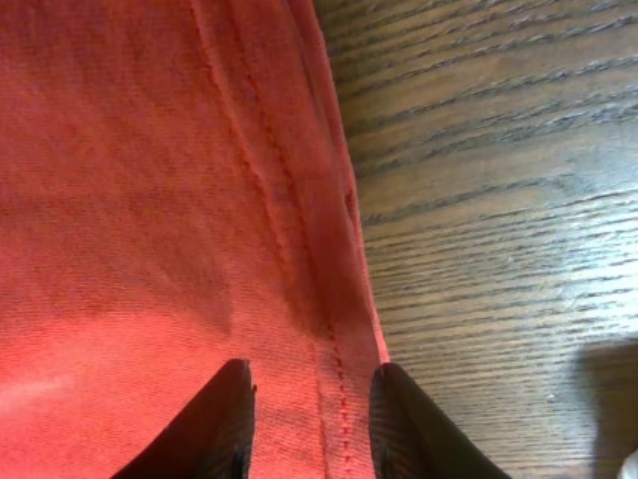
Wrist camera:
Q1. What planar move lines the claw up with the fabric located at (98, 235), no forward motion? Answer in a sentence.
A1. Shift 4.7 cm to the left and 2.0 cm up.

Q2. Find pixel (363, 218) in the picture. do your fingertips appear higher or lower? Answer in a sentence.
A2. The fingertips are lower in the picture.

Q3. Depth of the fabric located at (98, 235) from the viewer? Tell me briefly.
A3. Estimated at 10.8 cm.

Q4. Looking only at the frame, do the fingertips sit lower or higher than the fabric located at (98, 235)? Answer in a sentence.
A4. In the frame, the fingertips appear lower than the fabric located at (98, 235).

